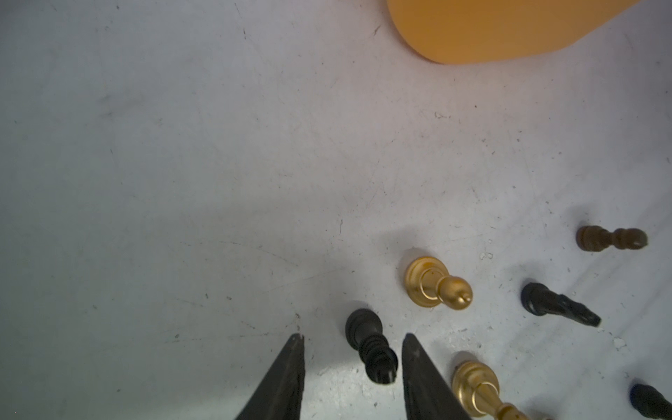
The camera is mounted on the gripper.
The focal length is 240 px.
(1) How far is the spot at pixel column 284, row 50 located from the spot at pixel column 166, row 247? Give it in cm. Return JSON.
Solution: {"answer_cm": 11.4}
(2) please estimate depth for the spot at pixel column 166, row 247
Give it in cm. Return JSON.
Solution: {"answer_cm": 11.4}
(3) please estimate depth for the spot at pixel column 241, row 107
Give it in cm. Return JSON.
Solution: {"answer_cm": 12.5}
(4) From where this photo was taken, how far away is the spot at pixel column 488, row 235? Give it in cm. Return JSON.
Solution: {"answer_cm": 14.0}
(5) So how far is the spot at pixel column 485, row 118 from the spot at pixel column 241, row 107? Give it in cm. Return JSON.
Solution: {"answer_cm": 14.3}
(6) What's the depth to the spot at pixel column 251, row 382? Give it in cm. Return JSON.
Solution: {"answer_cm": 11.5}
(7) Give me the range from the camera to the spot at pixel column 397, row 323. Give it in cm. Return JSON.
Solution: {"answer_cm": 12.9}
(8) Say the depth of the spot at pixel column 284, row 50. Give it in cm. Return JSON.
Solution: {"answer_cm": 13.1}
